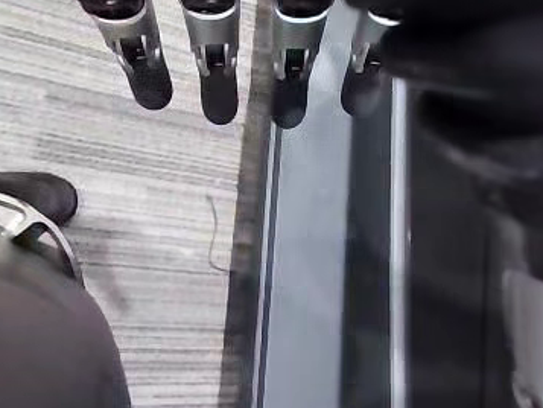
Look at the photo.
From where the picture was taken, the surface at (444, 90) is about 0.070 m away.
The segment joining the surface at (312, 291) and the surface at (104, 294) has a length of 0.265 m.
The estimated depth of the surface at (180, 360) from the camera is 0.602 m.
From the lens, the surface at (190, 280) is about 0.625 m away.
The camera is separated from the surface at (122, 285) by 0.591 m.
